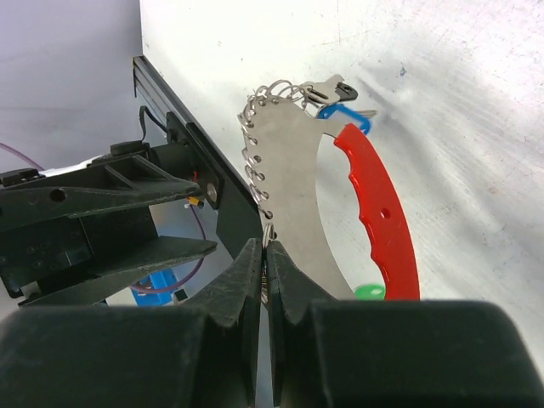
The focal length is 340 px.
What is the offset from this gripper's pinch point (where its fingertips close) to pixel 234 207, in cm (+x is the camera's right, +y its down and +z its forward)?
(-5.1, -1.1, 34.9)

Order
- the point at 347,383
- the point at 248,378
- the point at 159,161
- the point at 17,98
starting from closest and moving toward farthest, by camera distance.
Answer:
the point at 347,383 → the point at 248,378 → the point at 159,161 → the point at 17,98

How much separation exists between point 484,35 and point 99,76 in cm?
69.0

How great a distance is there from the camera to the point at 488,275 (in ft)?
0.69

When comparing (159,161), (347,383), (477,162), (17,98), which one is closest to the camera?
(347,383)

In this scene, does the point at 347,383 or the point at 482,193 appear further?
the point at 482,193

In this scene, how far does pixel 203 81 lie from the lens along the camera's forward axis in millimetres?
472

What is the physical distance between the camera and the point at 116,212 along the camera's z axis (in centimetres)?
24.5

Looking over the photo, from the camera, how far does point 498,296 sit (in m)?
0.21

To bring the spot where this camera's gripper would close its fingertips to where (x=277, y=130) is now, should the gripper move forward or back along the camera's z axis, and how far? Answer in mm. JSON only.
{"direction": "forward", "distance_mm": 31}

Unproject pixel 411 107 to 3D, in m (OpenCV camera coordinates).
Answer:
(0.095, -0.064, 0.224)

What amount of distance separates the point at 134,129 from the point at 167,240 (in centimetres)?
63.3

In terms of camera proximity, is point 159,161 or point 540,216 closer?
point 540,216

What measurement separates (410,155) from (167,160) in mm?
389

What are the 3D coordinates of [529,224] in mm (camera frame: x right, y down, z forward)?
(145, 12, 185)

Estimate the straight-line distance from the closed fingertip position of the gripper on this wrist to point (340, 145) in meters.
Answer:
0.08

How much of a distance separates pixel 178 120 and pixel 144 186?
0.39m

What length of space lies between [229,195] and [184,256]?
0.30 meters

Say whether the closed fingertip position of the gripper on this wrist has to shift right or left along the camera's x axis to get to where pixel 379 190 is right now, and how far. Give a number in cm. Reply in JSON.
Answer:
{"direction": "right", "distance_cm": 6.4}

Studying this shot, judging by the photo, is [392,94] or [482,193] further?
[392,94]

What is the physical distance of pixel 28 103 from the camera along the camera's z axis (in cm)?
62.8

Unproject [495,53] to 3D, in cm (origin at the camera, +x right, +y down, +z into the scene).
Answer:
(12.0, -8.0, 17.6)

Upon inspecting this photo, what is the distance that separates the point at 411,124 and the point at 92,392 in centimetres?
23.8

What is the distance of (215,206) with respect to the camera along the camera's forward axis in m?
0.54

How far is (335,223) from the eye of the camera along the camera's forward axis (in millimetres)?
322

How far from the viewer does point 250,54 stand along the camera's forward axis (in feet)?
1.18

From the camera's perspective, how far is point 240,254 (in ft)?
0.39
